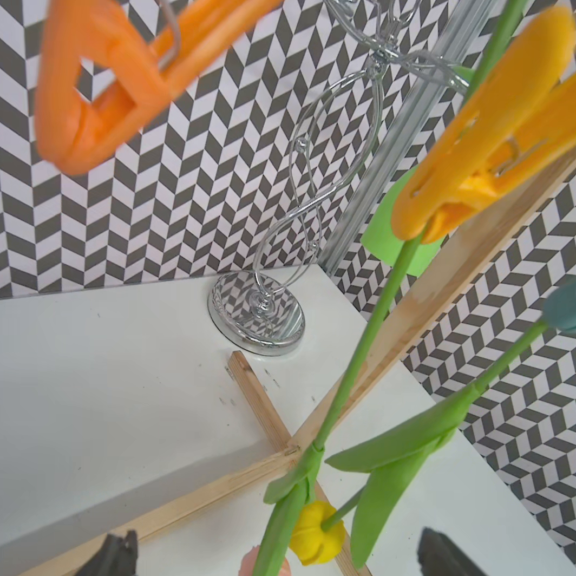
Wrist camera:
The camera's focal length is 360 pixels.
TCP to the yellow clothespin near (522, 120) along tool axis ... 3.0 cm
the yellow clothespin near (522, 120) side relative to gripper (left/right) ... Right
